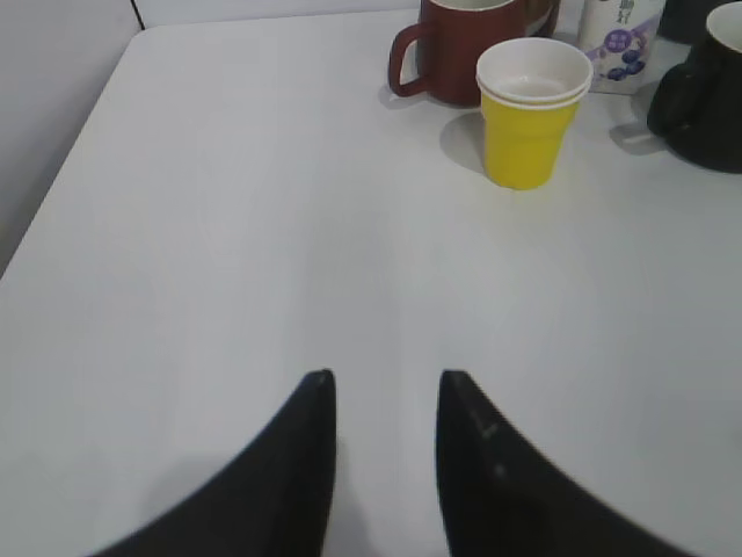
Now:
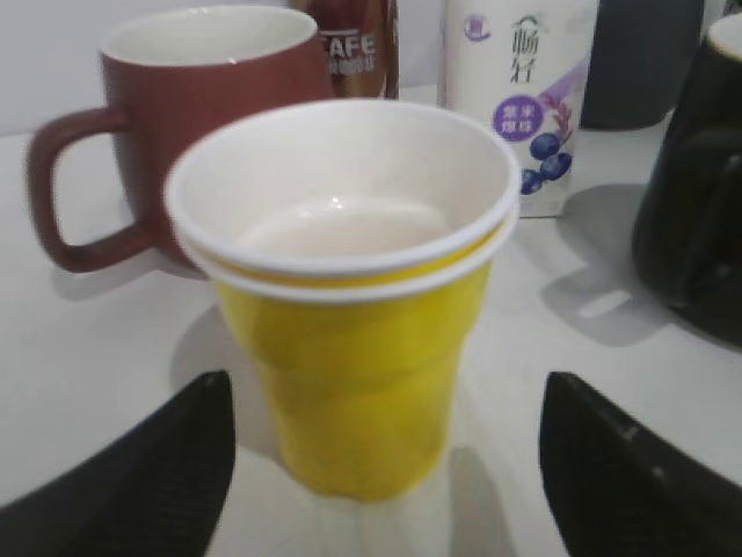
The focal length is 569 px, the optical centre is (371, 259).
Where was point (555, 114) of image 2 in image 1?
[638, 40]
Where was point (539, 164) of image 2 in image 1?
[626, 65]
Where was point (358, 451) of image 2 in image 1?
[518, 167]
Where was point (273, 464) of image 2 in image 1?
[481, 176]
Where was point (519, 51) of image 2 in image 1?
[623, 8]
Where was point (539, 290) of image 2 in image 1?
[609, 129]
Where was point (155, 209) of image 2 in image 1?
[435, 71]
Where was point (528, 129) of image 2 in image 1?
[622, 47]
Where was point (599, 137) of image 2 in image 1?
[682, 48]
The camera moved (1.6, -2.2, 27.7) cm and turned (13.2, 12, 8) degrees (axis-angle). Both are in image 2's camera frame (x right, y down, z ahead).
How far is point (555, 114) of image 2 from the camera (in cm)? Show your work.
In image 1: (638, 40)
Lens distortion: small
Without the rotation = (638, 40) rotated by (-13.2, -12, -8) degrees = (473, 167)
Disparity in x = 473 − 555 = -82 px
Pixels from centre = 473 − 371 = 102 px
Depth = (focal length × move right − pixels from centre × move ahead) ÷ disparity = (569 × 1.6 − 102 × 27.7) ÷ (-82) = (910.4 − 2825.4) ÷ (-82) = -1915 ÷ (-82) = 23.4 cm
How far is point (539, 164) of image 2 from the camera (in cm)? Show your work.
In image 1: (626, 65)
Lens distortion: small
Without the rotation = (626, 65) rotated by (-13.2, -12, -8) degrees = (467, 189)
Disparity in x = 467 − 539 = -72 px
Pixels from centre = 467 − 371 = 96 px
Depth = (focal length × move right − pixels from centre × move ahead) ÷ disparity = (569 × 1.6 − 96 × 27.7) ÷ (-72) = (910.4 − 2659.2) ÷ (-72) = -1748.8 ÷ (-72) = 24.3 cm
